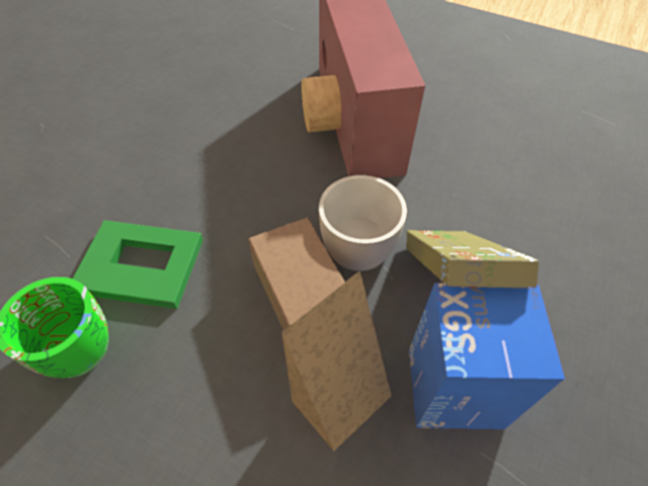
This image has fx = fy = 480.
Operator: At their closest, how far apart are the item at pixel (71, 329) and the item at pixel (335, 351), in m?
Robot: 0.11 m.
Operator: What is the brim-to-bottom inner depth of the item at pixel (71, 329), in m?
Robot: 0.04 m.
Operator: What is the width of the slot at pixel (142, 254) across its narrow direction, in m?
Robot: 0.02 m.
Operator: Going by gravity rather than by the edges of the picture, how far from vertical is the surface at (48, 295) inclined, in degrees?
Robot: 2 deg.
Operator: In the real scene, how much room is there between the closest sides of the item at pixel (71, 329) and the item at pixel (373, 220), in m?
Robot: 0.14 m.
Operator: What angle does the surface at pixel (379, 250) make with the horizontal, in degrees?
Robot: 87 deg.
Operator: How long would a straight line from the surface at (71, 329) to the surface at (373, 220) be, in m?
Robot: 0.20 m.
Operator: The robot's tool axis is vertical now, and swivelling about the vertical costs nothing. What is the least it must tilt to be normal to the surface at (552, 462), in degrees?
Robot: 0 deg.
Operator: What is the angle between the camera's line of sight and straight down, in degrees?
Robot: 35 deg.
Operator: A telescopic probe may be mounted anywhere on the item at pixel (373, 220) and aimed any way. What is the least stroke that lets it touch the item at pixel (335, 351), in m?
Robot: 0.05 m.
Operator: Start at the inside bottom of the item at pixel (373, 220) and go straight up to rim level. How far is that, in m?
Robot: 0.04 m.
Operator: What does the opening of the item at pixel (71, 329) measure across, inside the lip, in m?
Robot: 0.04 m.
